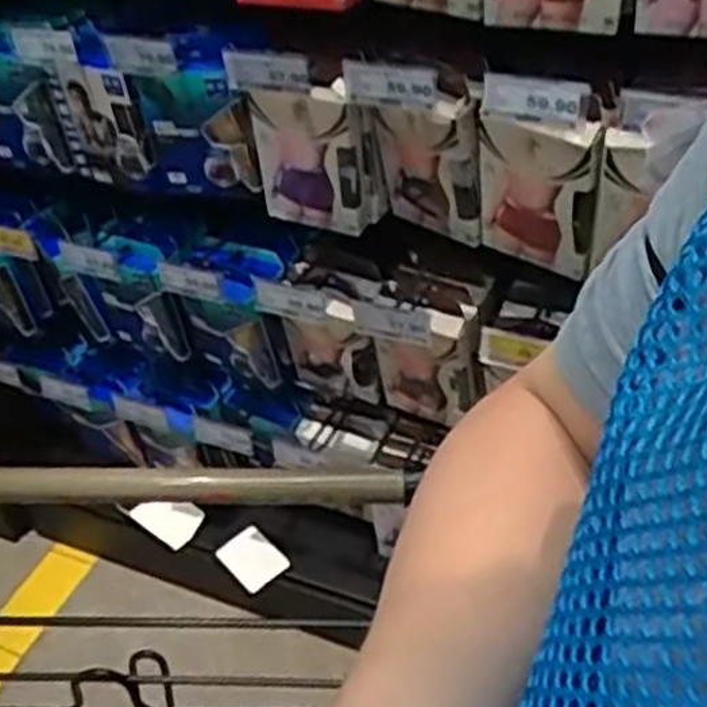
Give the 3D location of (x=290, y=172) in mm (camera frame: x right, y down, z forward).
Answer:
(-74, -212, 1050)

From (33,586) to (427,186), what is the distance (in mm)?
973

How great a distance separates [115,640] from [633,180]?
3.653ft

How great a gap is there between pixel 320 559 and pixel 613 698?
125.8 cm

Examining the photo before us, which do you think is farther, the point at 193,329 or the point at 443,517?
the point at 193,329

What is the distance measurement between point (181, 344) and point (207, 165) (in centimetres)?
28.8

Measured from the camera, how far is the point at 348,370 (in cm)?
122.0

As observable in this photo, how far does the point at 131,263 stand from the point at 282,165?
275 millimetres

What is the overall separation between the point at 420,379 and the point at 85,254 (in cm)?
45.8

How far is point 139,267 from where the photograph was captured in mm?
1202

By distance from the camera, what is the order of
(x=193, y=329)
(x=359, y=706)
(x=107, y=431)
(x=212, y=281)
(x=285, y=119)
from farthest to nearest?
(x=107, y=431) > (x=193, y=329) > (x=212, y=281) > (x=285, y=119) > (x=359, y=706)

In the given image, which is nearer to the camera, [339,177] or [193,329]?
[339,177]

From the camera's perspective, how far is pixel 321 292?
1.110 m

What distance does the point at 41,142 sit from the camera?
3.752 ft

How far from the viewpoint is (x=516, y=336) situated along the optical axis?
1018 millimetres

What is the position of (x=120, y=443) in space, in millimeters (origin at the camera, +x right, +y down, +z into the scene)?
(-363, 138, 1438)

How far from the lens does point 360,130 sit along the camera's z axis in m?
1.026

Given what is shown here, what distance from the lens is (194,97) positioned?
1.035 meters

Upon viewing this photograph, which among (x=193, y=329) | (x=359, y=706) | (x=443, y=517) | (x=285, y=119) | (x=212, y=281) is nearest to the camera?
(x=359, y=706)

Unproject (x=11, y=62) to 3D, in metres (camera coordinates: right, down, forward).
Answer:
(-0.395, -0.335, 1.023)

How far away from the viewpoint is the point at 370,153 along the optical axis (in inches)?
41.03

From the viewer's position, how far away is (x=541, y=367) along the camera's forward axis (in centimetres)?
40.0

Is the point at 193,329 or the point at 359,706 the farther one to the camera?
the point at 193,329
